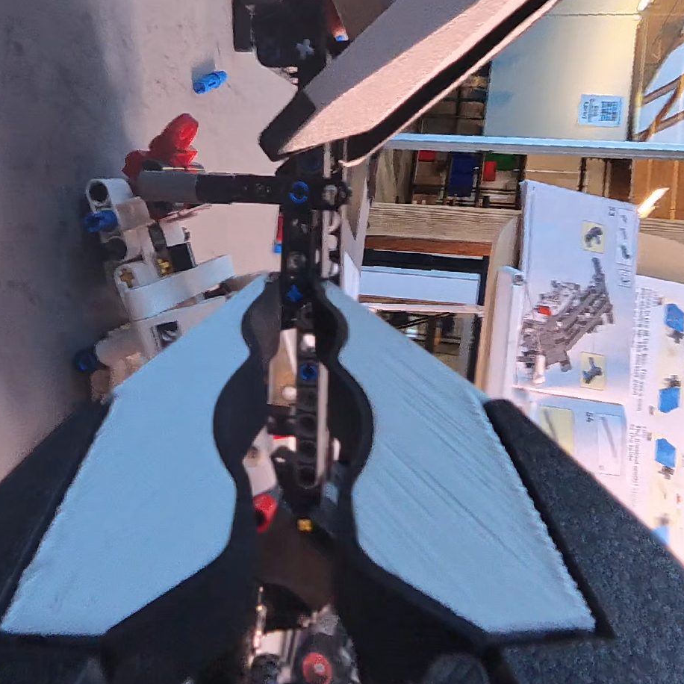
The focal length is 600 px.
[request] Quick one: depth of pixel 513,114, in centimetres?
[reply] 444.7
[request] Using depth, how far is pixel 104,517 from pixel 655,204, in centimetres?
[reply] 564.7
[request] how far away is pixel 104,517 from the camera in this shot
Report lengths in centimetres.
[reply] 7.4
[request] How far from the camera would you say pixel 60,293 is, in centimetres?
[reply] 16.2
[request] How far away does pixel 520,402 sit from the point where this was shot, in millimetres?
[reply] 551
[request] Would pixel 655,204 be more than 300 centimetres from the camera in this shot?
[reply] yes
